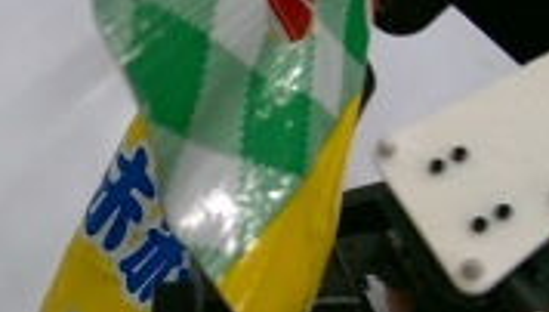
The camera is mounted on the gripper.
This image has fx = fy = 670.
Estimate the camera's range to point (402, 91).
I'd say 47.2 cm.
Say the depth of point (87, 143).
I'd say 32.0 cm.
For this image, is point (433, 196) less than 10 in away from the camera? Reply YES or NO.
YES
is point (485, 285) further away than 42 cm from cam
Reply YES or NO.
NO
